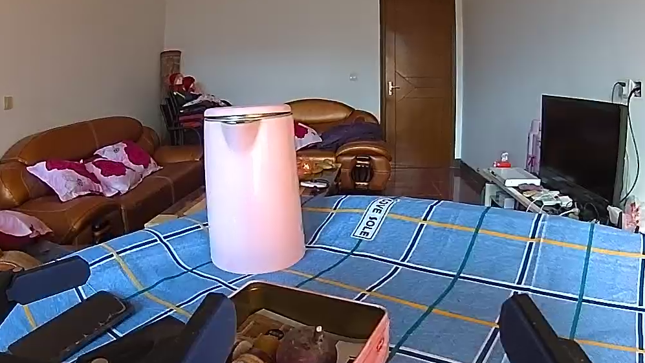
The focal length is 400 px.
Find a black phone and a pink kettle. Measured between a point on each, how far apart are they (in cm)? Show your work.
Black phone: pixel (71, 330), depth ≈ 32.1 cm
Pink kettle: pixel (255, 216), depth ≈ 49.2 cm
Offset across the image ≈ 21.2 cm
Depth offset = 49.2 - 32.1 = 17.1 cm
Total distance = sqrt(offset across the image^2 + depth offset^2) = sqrt(21.2^2 + 17.1^2) = 27.2 cm
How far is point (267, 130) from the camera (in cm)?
47.3
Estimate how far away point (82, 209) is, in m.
1.712
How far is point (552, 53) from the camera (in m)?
2.244
